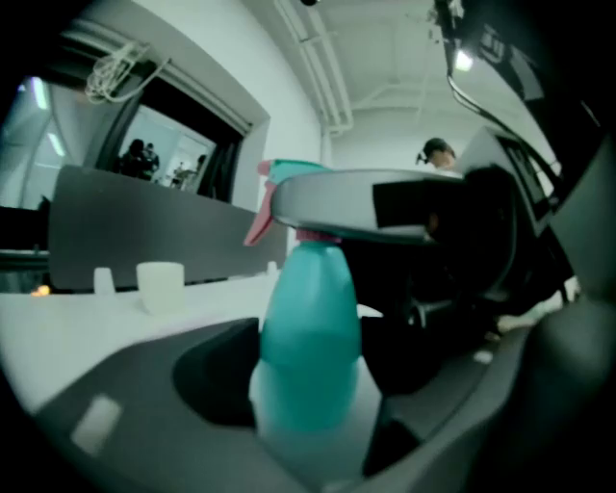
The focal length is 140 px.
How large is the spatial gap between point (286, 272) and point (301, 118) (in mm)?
1733

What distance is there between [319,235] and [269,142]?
101.9 cm

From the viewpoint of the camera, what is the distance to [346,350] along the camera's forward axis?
0.247 feet

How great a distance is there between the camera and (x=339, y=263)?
0.080 m

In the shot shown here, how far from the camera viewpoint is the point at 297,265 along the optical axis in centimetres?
7.8

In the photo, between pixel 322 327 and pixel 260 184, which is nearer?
pixel 322 327

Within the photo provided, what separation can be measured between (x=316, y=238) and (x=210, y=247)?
1.336ft

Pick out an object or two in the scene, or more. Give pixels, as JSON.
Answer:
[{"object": "pink trigger", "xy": [258, 224]}]

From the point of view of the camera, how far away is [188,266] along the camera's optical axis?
0.314 metres

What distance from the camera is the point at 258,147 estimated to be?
0.787 meters

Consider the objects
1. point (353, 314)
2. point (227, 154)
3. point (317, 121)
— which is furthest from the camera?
point (317, 121)

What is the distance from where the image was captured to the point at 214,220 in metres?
0.374

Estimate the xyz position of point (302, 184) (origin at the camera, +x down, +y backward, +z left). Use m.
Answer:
(-0.028, -0.062, 0.003)

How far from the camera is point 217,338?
0.050 meters

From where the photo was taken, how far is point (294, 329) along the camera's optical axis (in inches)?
2.66

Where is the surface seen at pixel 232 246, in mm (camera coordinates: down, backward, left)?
(-1, -438, 249)

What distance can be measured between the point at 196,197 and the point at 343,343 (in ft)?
1.457

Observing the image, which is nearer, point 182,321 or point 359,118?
point 182,321
